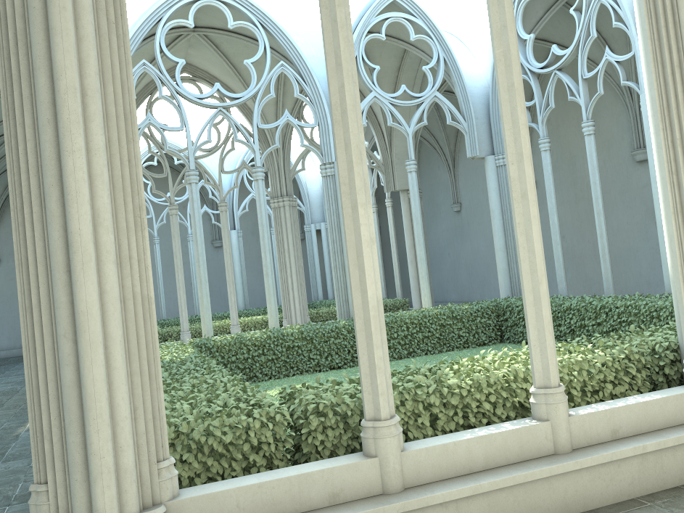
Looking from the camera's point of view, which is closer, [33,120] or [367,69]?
[33,120]

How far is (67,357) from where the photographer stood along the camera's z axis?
11.0 ft

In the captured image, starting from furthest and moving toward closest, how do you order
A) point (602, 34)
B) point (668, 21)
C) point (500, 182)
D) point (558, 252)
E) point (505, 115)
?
1. point (602, 34)
2. point (500, 182)
3. point (558, 252)
4. point (668, 21)
5. point (505, 115)

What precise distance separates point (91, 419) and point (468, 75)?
13157mm

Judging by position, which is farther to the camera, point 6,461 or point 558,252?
point 558,252

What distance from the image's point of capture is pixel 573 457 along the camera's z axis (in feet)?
14.1

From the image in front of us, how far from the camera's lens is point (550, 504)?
4.21 m

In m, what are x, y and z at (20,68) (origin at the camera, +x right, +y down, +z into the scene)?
(-1.74, -1.02, 3.46)

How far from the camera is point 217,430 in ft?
13.5

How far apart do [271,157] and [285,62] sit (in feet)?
13.5

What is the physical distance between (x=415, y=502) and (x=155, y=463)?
1535 mm

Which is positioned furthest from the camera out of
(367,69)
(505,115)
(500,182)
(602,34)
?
(367,69)

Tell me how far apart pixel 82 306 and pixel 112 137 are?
0.97 meters

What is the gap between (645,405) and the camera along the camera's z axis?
4.71 m

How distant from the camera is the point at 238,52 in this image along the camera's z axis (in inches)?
618

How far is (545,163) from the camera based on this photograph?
12840mm

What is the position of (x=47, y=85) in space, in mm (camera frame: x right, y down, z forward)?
(-1563, -909, 3404)

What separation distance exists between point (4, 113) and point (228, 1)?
996cm

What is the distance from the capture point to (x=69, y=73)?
3.36 m

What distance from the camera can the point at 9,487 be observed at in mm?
6437

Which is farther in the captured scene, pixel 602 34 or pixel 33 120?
pixel 602 34

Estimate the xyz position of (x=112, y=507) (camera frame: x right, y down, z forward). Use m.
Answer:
(-1.17, 1.28, 3.30)

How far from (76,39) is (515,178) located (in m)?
2.94
